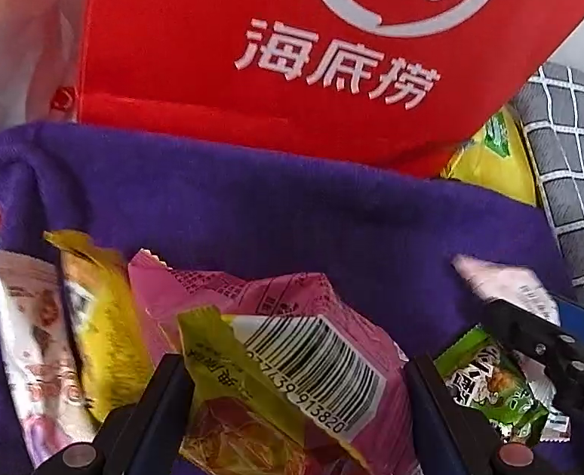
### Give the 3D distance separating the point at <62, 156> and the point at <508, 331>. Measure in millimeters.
214

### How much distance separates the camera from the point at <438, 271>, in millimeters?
275

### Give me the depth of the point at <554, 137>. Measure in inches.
12.1

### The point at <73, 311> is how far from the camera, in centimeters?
14.4

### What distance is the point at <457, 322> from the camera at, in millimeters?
260

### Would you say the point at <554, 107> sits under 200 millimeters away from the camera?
no

